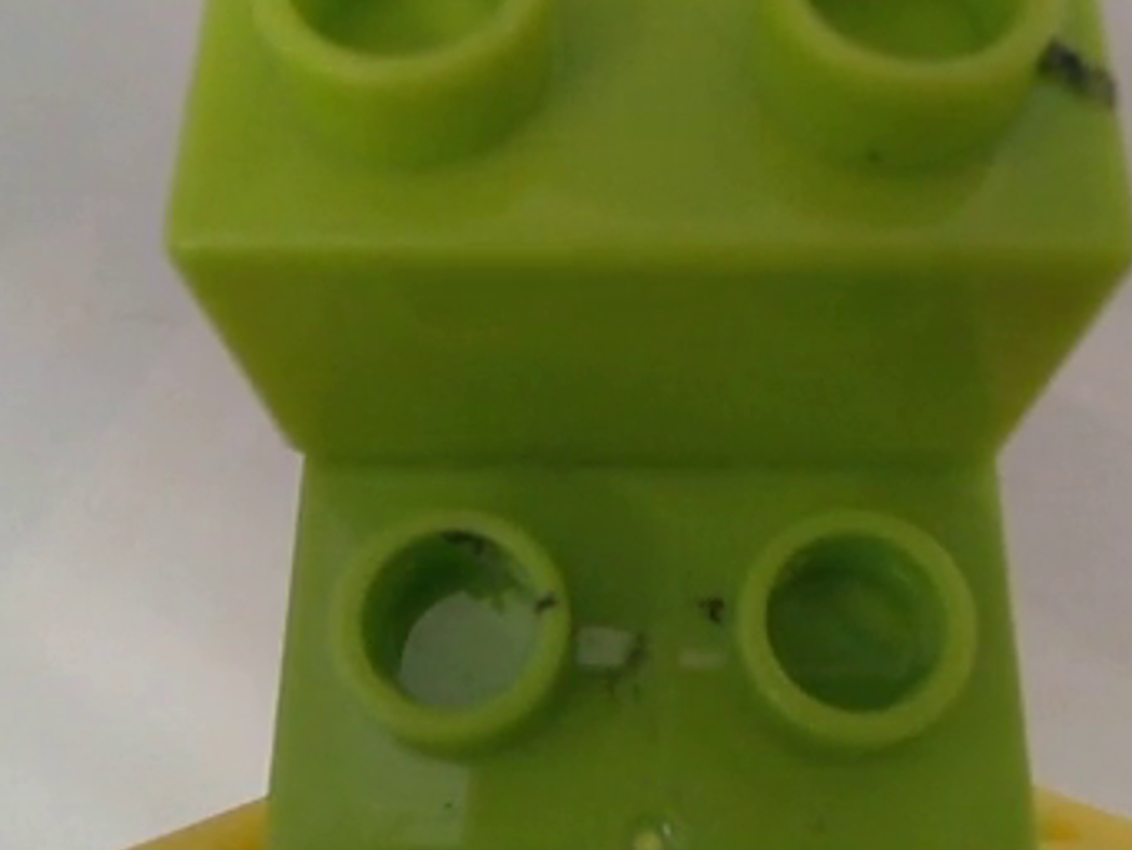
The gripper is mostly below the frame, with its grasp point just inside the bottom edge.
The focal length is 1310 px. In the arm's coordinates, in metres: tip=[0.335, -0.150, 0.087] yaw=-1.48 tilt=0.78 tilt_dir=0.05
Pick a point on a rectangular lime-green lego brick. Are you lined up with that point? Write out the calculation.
Rectangular lime-green lego brick: pixel (665, 835)
Going straight down, the gripper lands at: (647, 836)
Error right in the image: about -0.001 m
Error up in the image: about 0.001 m
Image right, in the arm's axes = (cos(yaw), sin(yaw)) = (cos(-1.48), sin(-1.48)) = (0.091, -0.996)
Image up, in the arm's axes = (-sin(yaw), cos(yaw)) = (0.996, 0.091)
Move = error right * image right + error up * image up = -0.001 * (0.091, -0.996) + 0.001 * (0.996, 0.091) = (0.001, 0.001) m
New position = tip + move = (0.335, -0.150) + (0.001, 0.001) = (0.336, -0.149) m
Length of the move = sqrt(0.001^2 + 0.001^2) = 0.001 m
Lined up (within 0.02 m)? 0.001 < 0.02, so yes
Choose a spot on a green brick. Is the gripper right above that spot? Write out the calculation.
Green brick: pixel (569, 204)
Going straight down, the gripper lands at: (647, 836)
Error right in the image: about -0.005 m
Error up in the image: about 0.026 m
Image right, in the arm's axes = (cos(yaw), sin(yaw)) = (cos(-1.48), sin(-1.48)) = (0.091, -0.996)
Image up, in the arm's axes = (-sin(yaw), cos(yaw)) = (0.996, 0.091)
Move = error right * image right + error up * image up = -0.005 * (0.091, -0.996) + 0.026 * (0.996, 0.091) = (0.025, 0.007) m
New position = tip + move = (0.335, -0.150) + (0.025, 0.007) = (0.360, -0.143) m
Length of the move = sqrt(0.025^2 + 0.007^2) = 0.026 m
Lined up (within 0.02 m)? 0.026 >= 0.02, so no
